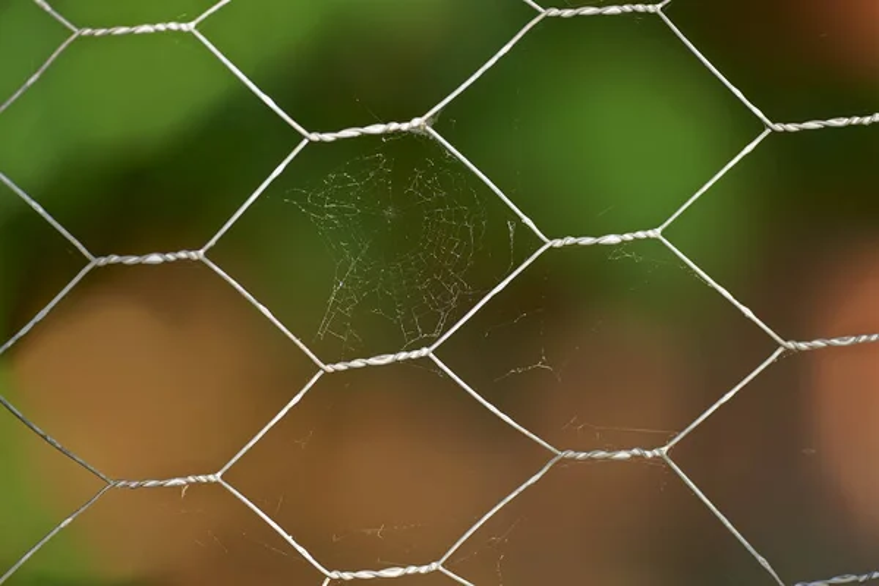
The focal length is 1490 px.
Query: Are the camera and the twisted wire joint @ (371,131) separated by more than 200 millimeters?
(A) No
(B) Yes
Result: B
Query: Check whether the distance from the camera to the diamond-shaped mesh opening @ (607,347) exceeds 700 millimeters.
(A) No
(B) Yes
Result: A
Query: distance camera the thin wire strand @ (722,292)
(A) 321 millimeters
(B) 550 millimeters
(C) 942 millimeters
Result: A
